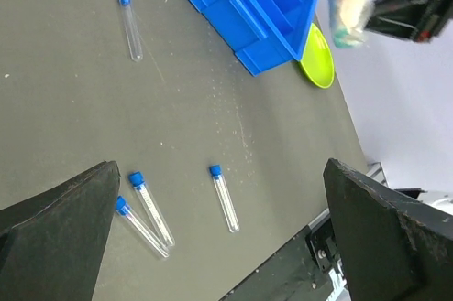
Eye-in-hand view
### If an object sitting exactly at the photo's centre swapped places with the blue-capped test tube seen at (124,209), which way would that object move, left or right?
Left

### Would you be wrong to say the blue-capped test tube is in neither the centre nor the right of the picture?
No

